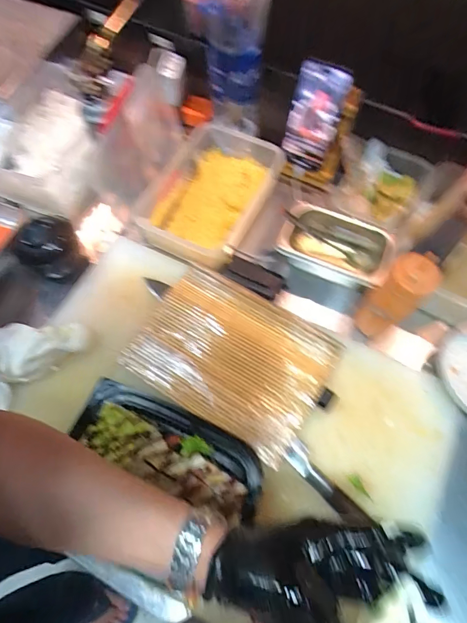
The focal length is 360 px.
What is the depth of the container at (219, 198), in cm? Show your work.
Endpoints: (244, 132), (169, 254)
True size ~ 25.5 cm
Size in pixels = sqrt((244 - 169)**2 + (254 - 132)**2) = 143 px
Distance = focal length * true size / size in pixels = 360 * 25.5 / 143 = 64.2 cm
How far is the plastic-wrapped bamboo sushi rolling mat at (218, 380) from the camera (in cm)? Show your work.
Endpoints: (160, 302), (314, 405)
True size ~ 27.5 cm
Size in pixels = sqrt((314 - 160)**2 + (405 - 302)**2) = 185 px
Distance = focal length * true size / size in pixels = 360 * 27.5 / 185 = 53.5 cm
